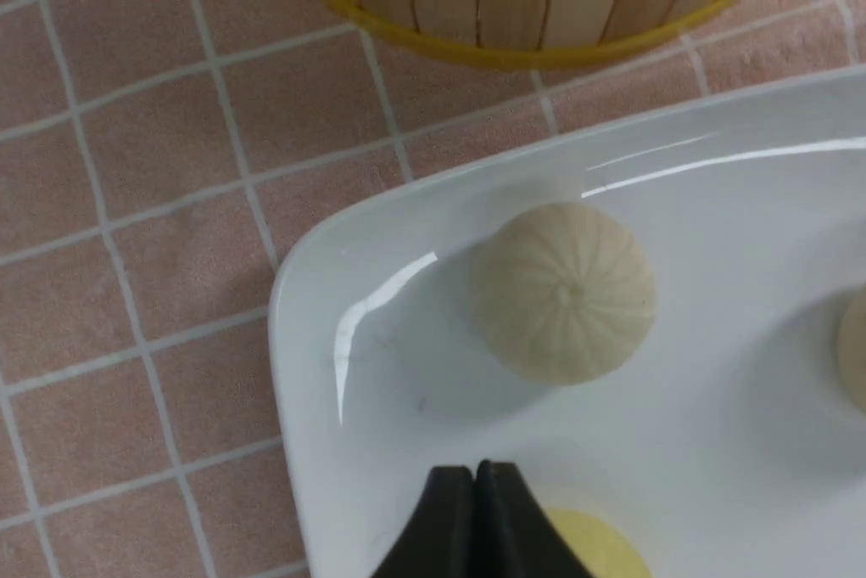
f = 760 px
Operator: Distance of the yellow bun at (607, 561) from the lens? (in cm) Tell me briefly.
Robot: The yellow bun at (607, 561) sits about 20.1 centimeters away.
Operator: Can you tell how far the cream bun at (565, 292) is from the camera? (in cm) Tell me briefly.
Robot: The cream bun at (565, 292) sits about 19.2 centimeters away.
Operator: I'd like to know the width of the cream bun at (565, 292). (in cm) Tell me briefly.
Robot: Looks like 4.9 centimeters.
